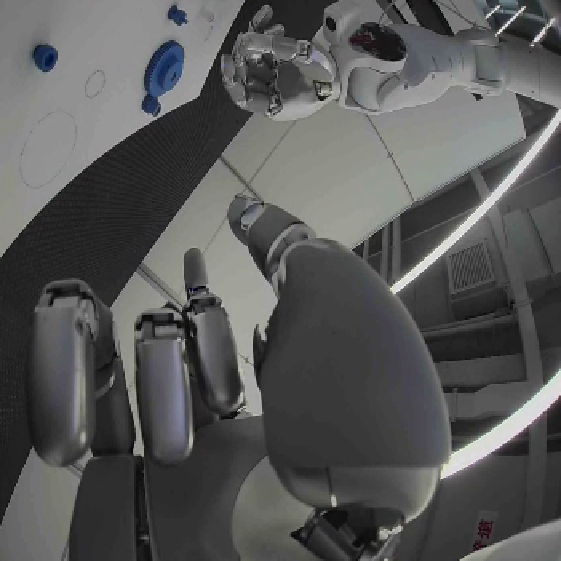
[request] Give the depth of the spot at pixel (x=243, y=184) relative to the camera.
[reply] 57.6 inches.
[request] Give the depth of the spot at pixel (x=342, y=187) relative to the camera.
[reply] 58.3 inches.
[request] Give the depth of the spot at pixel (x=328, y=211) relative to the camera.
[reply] 61.2 inches.
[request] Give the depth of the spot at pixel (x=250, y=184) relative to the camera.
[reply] 58.0 inches.
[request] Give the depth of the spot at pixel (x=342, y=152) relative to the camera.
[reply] 55.1 inches.
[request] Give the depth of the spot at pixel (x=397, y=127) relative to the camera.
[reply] 50.0 inches.
